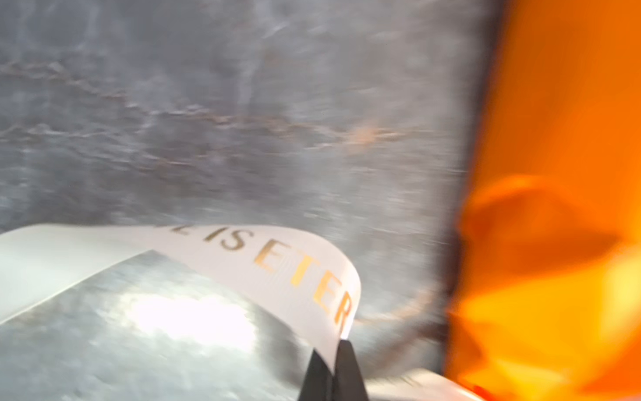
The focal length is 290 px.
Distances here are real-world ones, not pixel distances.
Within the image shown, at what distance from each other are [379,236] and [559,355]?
101 millimetres

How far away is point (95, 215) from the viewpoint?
0.374ft

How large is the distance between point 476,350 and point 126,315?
0.588ft

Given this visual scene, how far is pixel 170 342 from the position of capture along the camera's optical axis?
0.448 ft

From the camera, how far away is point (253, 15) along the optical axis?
120 mm

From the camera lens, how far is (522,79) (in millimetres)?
141

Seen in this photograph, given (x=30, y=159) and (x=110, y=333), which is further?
(x=110, y=333)

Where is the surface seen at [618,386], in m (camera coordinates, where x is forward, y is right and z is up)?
(0.139, 0.140, -0.082)

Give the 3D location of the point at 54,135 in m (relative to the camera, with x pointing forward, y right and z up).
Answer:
(0.104, -0.092, 0.021)

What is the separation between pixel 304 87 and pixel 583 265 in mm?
139

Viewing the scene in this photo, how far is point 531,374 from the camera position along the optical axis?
0.155 meters

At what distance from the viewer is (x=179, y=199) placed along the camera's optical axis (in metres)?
0.124

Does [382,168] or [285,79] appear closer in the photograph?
[285,79]

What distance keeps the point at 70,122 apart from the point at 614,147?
0.199 metres

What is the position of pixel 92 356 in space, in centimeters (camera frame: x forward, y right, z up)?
(12.5, -9.3, -6.0)

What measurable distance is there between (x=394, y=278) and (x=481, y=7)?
0.157 meters

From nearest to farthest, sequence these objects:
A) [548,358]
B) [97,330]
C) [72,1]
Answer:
[72,1] < [97,330] < [548,358]

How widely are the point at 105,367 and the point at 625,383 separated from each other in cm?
23.2

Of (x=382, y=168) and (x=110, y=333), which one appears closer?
(x=110, y=333)

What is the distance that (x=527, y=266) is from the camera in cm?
14.1

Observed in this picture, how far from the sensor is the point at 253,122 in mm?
129

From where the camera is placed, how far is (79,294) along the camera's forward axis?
118 millimetres

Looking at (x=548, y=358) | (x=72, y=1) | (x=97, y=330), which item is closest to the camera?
(x=72, y=1)
